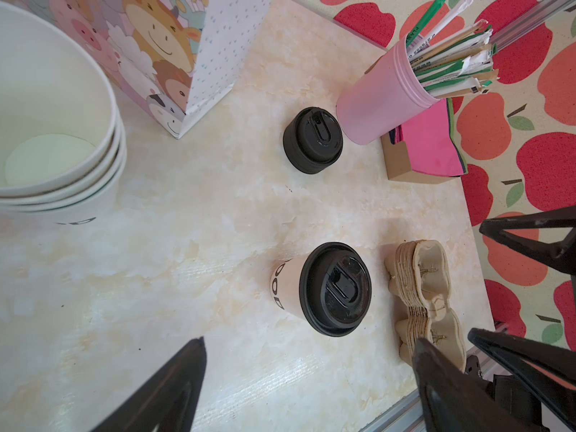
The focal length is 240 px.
**Question:** Would the pink tumbler be left of centre in a horizontally flipped copy of this image?
[a] no
[b] yes
**Answer:** [b] yes

**Question:** To make 'the white paper cup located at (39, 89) is ___ the camera than the pink tumbler' false, which would you put in the blank, farther from or closer to?
[a] farther from
[b] closer to
**Answer:** [a] farther from

**Question:** A tray lid slides in from the camera's right side. Which is hidden first: the pink tumbler or the white paper cup?
[a] the white paper cup
[b] the pink tumbler
**Answer:** [b] the pink tumbler

**Question:** If something moved straight from the lens to each object at the same pace, which trip, to the white paper cup or the pink tumbler, would be slower?
[a] the pink tumbler
[b] the white paper cup
**Answer:** [a] the pink tumbler

**Question:** The white paper cup never gets reached by a sideways scan starting at the image centre if the scan goes which way, right or left?
[a] left
[b] right
**Answer:** [b] right

